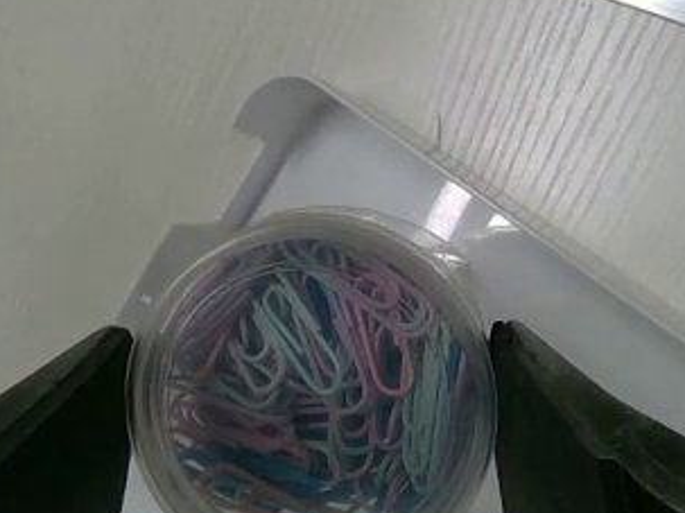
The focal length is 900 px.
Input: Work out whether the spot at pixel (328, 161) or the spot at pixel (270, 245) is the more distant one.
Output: spot at pixel (328, 161)
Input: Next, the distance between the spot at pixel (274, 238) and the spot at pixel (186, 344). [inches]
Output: 0.9
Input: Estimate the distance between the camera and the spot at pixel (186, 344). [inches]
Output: 6.0
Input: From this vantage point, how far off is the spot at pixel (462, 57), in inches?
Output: 9.9
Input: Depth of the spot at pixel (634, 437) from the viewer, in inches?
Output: 3.7
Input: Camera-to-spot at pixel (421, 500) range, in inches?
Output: 5.9
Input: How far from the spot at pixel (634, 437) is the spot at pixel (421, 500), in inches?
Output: 2.4
